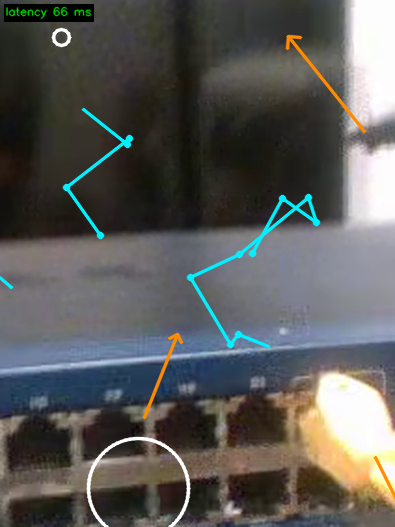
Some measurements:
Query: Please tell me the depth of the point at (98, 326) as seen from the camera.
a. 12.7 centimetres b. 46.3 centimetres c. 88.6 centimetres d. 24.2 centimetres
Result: d
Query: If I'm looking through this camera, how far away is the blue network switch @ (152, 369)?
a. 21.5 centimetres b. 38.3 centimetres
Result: a
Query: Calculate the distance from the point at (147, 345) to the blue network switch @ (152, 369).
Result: 0.8 centimetres.
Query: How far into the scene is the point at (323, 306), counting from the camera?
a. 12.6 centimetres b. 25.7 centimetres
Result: b
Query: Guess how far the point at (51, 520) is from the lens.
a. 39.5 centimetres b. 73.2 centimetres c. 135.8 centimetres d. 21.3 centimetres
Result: d
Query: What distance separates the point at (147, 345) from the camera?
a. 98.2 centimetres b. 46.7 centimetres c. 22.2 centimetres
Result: c
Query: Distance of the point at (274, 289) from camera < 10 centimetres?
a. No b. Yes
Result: a
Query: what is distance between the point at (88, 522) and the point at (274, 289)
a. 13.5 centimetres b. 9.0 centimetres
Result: b
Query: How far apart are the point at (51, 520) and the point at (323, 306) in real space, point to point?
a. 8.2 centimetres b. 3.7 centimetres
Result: a
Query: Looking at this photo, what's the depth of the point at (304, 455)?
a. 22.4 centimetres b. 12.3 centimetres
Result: a
